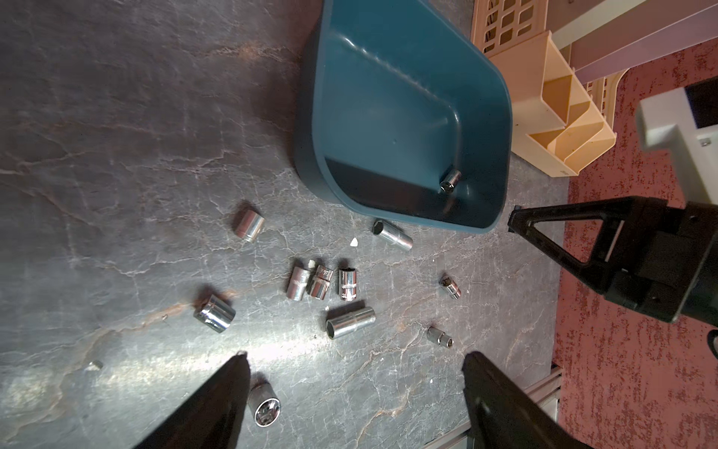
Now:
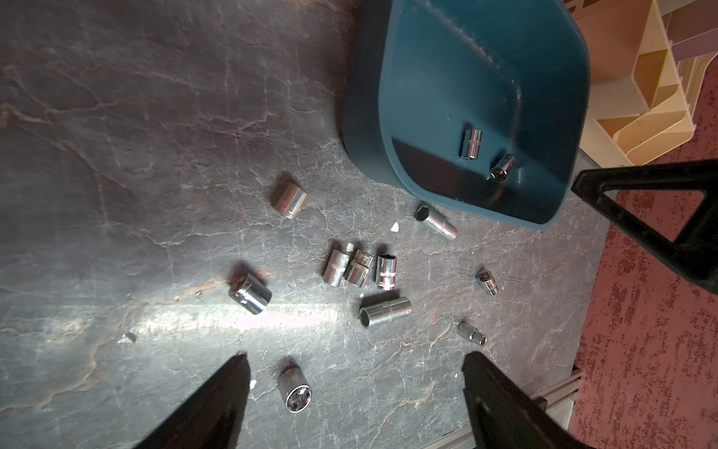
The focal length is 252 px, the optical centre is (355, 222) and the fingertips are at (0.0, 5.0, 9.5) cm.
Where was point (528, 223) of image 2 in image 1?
[478, 230]
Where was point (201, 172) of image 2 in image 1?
[163, 206]
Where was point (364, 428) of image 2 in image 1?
[341, 441]
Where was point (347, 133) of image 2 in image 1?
[298, 163]
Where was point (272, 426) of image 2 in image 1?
[245, 446]
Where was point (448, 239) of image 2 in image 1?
[405, 249]
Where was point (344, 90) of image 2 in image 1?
[293, 126]
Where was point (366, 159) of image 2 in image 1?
[316, 184]
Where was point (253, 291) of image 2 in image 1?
[218, 311]
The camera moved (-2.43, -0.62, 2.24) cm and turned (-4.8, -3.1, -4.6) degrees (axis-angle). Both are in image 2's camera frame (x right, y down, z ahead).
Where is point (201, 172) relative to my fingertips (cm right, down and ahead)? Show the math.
Same point in image 1: (163, 206)
Lens distortion: small
Without the rotation = (163, 206) rotated by (4.8, 3.1, 4.6) degrees = (184, 171)
Disparity in x = 184 − 201 = -17 px
Pixels from centre = 184 − 355 = -171 px
Depth = (focal length × move right − pixels from centre × move ahead) ÷ disparity = (252 × (-2.43) − (-171) × 2.24) ÷ (-17) = (-612.36 − (-383.04)) ÷ (-17) = -229.32 ÷ (-17) = 13.5 cm
Right of the camera ≈ -8.3 cm
Down from the camera ≈ -2.5 cm
From the fingertips = (right, down, depth) − fingertips = (-8.3, -2.5, 13.5) − (0.0, 5.0, 9.5) = (-8.3, -7.5, 4.0) cm
Would closing now pinch that exact spot? no
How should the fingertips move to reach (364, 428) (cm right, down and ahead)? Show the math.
Same point in image 1: (341, 441)
Lens distortion: small
Without the rotation = (341, 441) rotated by (4.8, 3.1, 4.6) degrees = (340, 405)
Disparity in x = 340 − 364 = -24 px
Pixels from centre = 340 − 355 = -15 px
Depth = (focal length × move right − pixels from centre × move ahead) ÷ disparity = (252 × (-2.43) − (-15) × 2.24) ÷ (-24) = (-612.36 − (-33.6)) ÷ (-24) = -578.76 ÷ (-24) = 24.1 cm
Right of the camera ≈ 0.9 cm
Down from the camera ≈ 18.4 cm
From the fingertips = (right, down, depth) − fingertips = (0.9, 18.4, 24.1) − (0.0, 5.0, 9.5) = (0.9, 13.4, 14.6) cm
Would closing now pinch that exact spot? no
